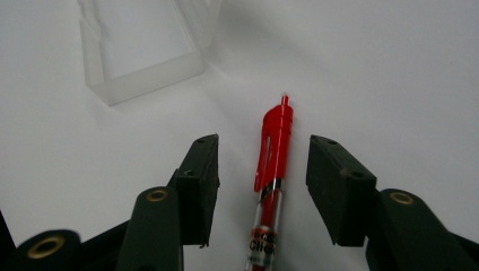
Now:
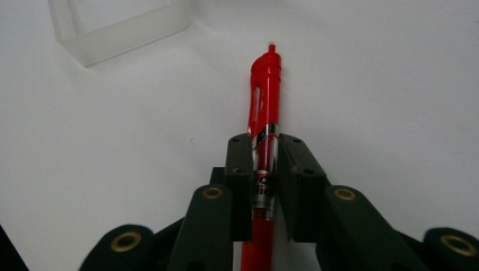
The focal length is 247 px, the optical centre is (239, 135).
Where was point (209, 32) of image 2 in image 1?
[225, 77]
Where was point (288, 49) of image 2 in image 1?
[301, 98]
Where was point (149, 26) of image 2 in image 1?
[169, 71]
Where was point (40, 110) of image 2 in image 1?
[64, 145]
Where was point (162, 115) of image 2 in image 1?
[174, 159]
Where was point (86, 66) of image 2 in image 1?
[109, 105]
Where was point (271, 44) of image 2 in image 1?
[285, 95]
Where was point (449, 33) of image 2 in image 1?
[465, 89]
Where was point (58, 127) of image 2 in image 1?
[79, 163]
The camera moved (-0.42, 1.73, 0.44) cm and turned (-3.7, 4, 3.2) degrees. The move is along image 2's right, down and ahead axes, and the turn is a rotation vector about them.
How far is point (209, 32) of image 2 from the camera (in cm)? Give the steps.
In image 1: (225, 77)
Lens distortion: small
Without the rotation = (225, 77) rotated by (3.7, -4, -3.2) degrees = (203, 61)
Disparity in y = 61 − 32 = 29 px
Pixels from centre = 61 − 135 = -74 px
Depth = (focal length × move down − pixels from centre × move ahead) / disparity = (247 × 1.73 − (-74) × 0.44) / 29 = (427.31 − (-32.56)) / 29 = 459.87 / 29 = 15.9 cm
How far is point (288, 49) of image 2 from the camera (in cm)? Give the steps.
In image 1: (301, 98)
Lens distortion: small
Without the rotation = (301, 98) rotated by (3.7, -4, -3.2) degrees = (281, 79)
Disparity in y = 79 − 49 = 30 px
Pixels from centre = 79 − 135 = -56 px
Depth = (focal length × move down − pixels from centre × move ahead) / disparity = (247 × 1.73 − (-56) × 0.44) / 30 = (427.31 − (-24.64)) / 30 = 451.95 / 30 = 15.1 cm
